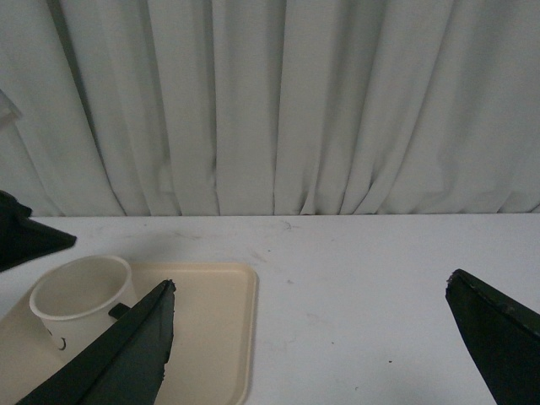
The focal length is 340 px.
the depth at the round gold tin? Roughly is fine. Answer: This photo doesn't show any round gold tin.
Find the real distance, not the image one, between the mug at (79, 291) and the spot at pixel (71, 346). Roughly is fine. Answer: About 78 mm, straight-line.
